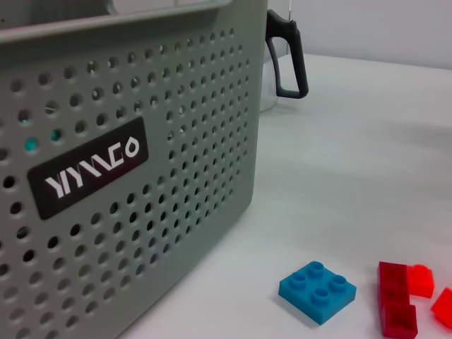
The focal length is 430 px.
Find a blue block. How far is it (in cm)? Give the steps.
Position in the image: (317, 289)
Edges: (293, 272), (341, 308)
Size in the image = √((341 - 293)² + (308 - 272)²) = 60 px
Real size ≈ 3.3 cm
Depth = focal length × real size / size in the image = 430 × 3.3 / 60 = 23.6 cm
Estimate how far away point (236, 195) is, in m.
0.297
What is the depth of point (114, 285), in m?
0.202
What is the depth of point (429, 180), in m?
0.387
